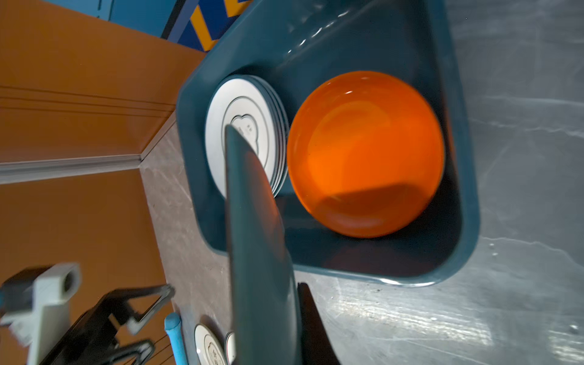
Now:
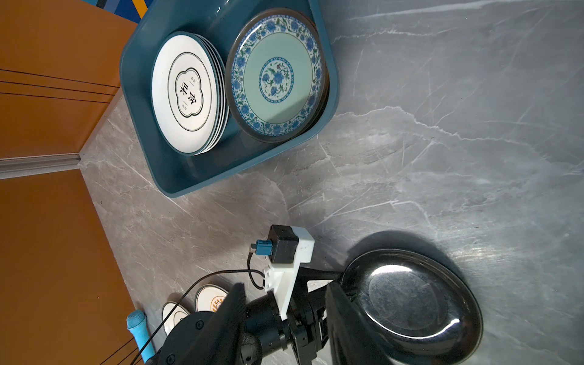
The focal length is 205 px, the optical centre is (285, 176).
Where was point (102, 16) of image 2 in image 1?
[165, 46]
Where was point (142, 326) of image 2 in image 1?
[177, 329]
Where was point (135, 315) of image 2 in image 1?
[172, 318]
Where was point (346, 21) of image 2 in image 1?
[484, 99]
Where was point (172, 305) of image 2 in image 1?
[205, 331]
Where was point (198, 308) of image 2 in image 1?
[228, 346]
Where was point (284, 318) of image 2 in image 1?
out of view
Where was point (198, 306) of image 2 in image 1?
[228, 344]
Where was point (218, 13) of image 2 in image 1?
[288, 55]
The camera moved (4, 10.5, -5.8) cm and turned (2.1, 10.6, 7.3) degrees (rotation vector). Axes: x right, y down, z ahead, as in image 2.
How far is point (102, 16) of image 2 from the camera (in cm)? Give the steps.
In image 1: (165, 46)
Lens distortion: small, but non-square pixels can throw off triangulation
Depth ≈ 36.7 cm
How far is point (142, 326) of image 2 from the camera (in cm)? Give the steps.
In image 1: (177, 329)
Lens distortion: small, but non-square pixels can throw off triangulation
Depth ≈ 65.2 cm
